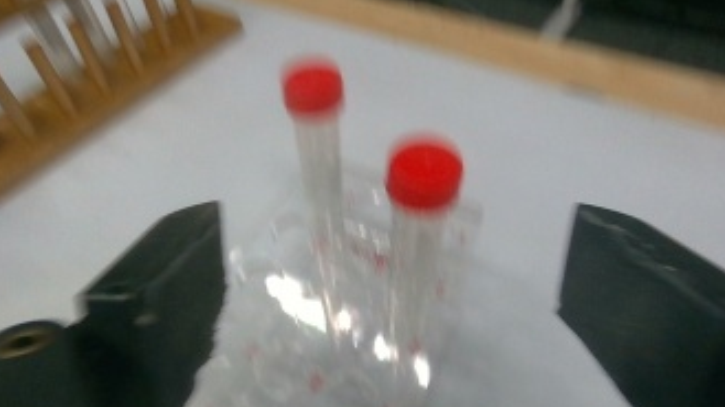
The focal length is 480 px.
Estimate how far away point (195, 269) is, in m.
0.08
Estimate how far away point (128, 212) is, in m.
0.29
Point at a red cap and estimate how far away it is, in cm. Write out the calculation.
Location: (426, 166)
Endpoints: (388, 173), (461, 173)
Size in the image = 461 - 388 = 73 px
Real size ≈ 2.0 cm
Depth = focal length · real size / size in the image = 480 · 2.0 / 73 = 13.2 cm
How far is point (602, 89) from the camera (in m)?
0.38
